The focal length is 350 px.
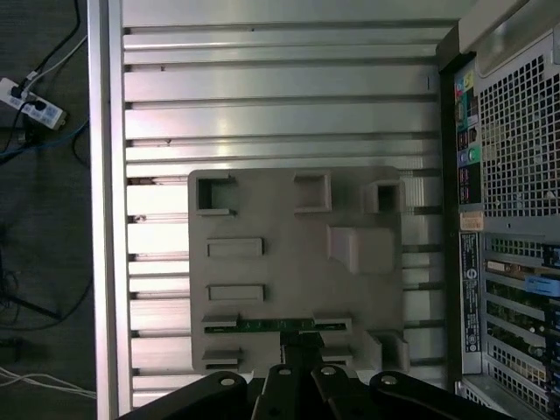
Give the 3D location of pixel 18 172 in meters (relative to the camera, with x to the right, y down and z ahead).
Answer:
(-0.888, -0.145, 1.172)

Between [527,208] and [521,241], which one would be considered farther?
[521,241]

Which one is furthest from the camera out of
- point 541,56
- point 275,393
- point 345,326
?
point 345,326

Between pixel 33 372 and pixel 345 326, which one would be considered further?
pixel 33 372

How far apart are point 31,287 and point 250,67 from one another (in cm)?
121.7

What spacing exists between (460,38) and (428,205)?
0.157 metres

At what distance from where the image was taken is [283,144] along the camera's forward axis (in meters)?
0.360

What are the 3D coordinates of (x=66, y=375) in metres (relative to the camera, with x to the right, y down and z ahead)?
(-0.729, 0.552, 1.175)

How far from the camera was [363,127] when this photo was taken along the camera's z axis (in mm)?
360

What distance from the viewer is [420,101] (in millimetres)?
362

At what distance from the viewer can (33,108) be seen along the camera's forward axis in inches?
44.67

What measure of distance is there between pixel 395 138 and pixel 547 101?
0.145 meters

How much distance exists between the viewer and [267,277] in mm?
349

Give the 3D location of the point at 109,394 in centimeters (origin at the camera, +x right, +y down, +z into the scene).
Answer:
(-17.4, 18.5, 35.3)

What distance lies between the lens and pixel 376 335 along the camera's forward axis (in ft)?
1.129

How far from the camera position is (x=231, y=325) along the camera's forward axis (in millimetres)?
328

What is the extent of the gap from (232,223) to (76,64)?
1192 mm

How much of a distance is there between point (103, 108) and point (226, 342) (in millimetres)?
273

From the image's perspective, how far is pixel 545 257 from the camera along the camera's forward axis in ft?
0.763

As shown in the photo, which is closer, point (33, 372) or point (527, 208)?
point (527, 208)

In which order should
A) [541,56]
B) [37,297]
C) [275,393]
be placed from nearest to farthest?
1. [275,393]
2. [541,56]
3. [37,297]

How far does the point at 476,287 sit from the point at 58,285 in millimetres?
1273

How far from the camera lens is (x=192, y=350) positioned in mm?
349
